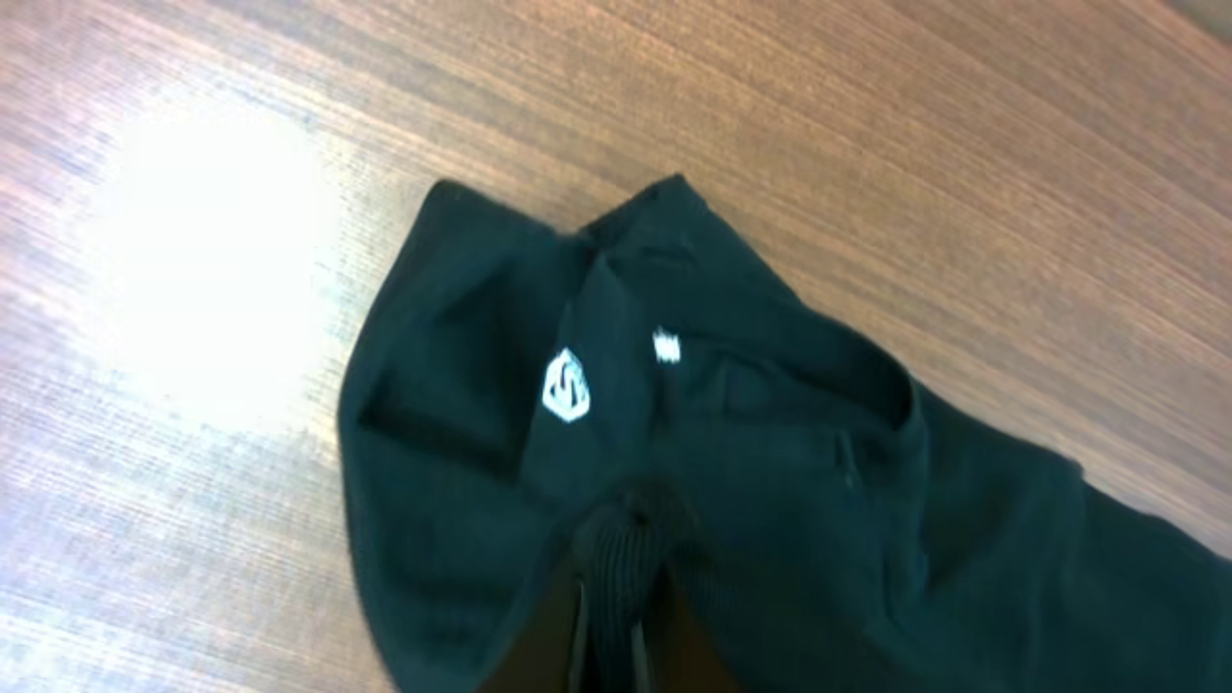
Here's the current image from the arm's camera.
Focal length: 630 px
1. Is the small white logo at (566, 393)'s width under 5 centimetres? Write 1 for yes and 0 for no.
1
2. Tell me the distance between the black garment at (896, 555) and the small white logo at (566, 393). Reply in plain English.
I'd say 14.0 centimetres.
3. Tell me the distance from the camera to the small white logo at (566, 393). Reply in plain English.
I'd estimate 21.2 centimetres.
